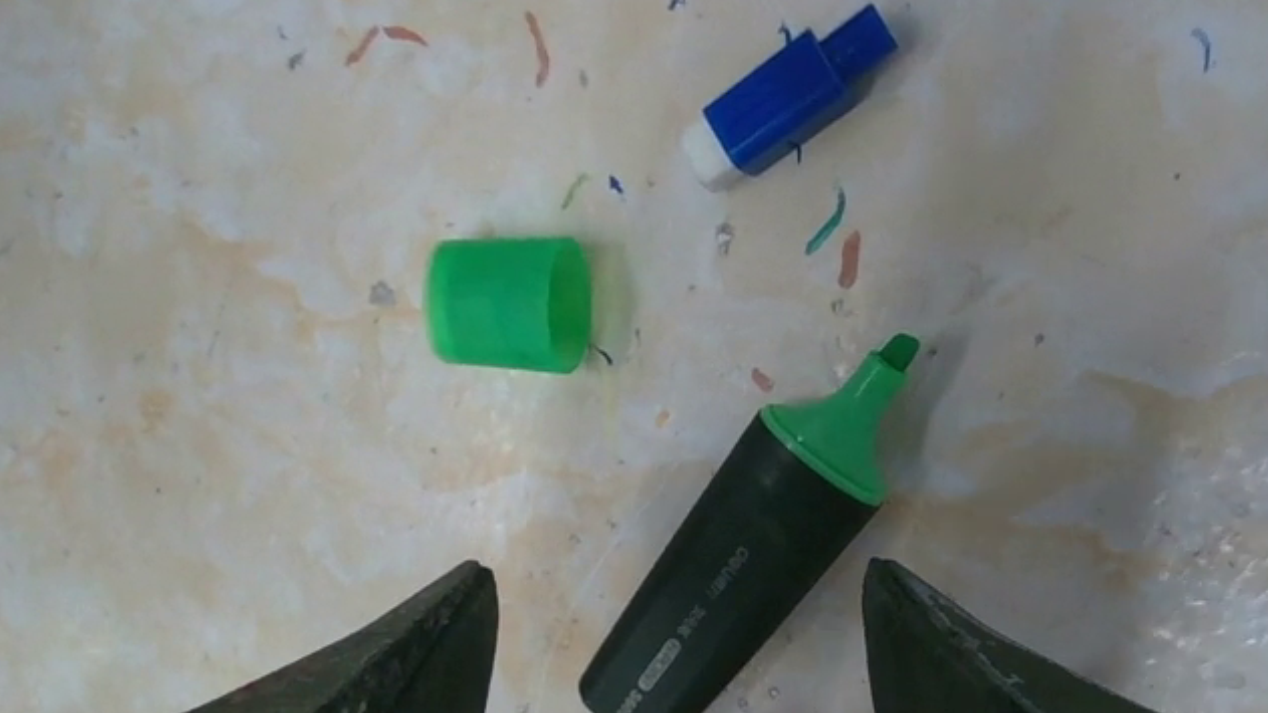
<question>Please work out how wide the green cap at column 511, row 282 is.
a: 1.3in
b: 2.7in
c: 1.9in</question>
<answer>a</answer>
